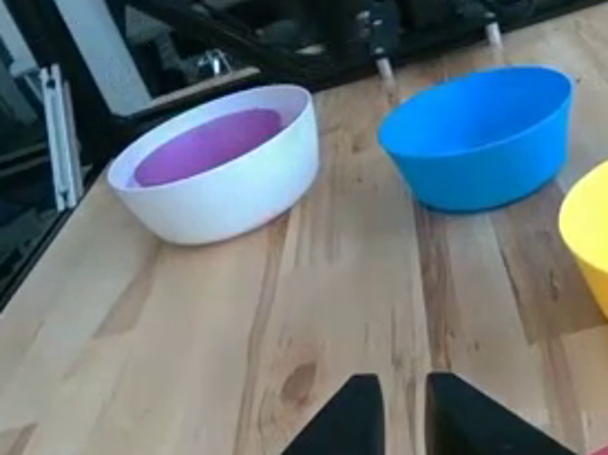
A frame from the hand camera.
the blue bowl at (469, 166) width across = 10.1 cm
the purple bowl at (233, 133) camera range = 61.1 cm
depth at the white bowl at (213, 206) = 48.8 cm
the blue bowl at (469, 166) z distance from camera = 40.0 cm
